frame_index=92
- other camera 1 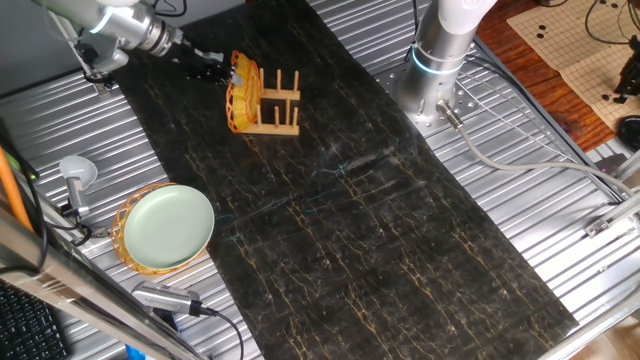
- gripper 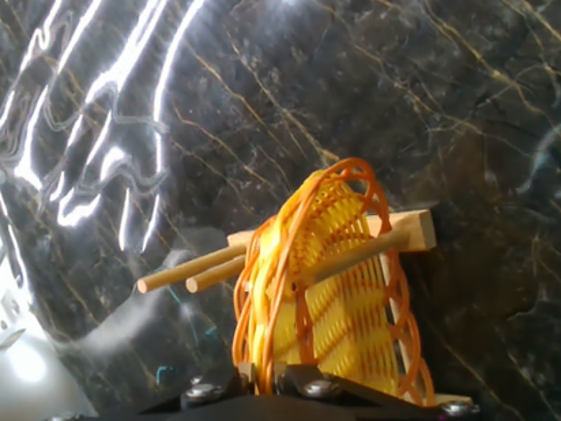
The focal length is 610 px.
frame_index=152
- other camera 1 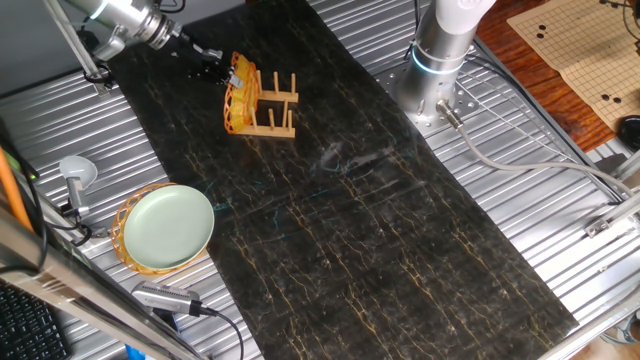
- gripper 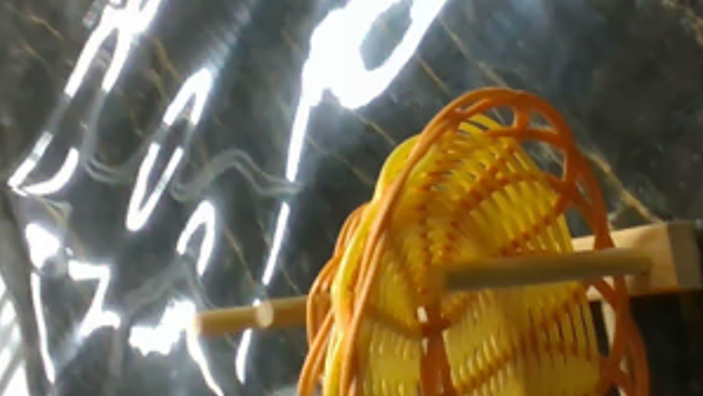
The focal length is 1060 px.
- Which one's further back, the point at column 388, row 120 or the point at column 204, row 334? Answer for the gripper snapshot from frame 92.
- The point at column 204, row 334.
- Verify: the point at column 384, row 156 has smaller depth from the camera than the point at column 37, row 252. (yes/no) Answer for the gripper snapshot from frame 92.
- Yes.
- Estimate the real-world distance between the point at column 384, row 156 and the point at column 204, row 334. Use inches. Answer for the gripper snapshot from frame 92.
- 9.2 in.
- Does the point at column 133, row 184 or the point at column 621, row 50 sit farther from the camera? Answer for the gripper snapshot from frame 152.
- The point at column 133, row 184.
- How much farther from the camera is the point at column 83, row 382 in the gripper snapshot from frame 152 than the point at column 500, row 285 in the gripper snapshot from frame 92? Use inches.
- 12.5 in.
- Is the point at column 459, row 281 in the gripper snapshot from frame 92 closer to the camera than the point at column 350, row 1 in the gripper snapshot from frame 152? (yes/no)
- Yes.
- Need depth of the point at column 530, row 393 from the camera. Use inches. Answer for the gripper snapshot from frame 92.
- 13.6 in.
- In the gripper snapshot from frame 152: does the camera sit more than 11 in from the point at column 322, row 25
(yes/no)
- Yes.
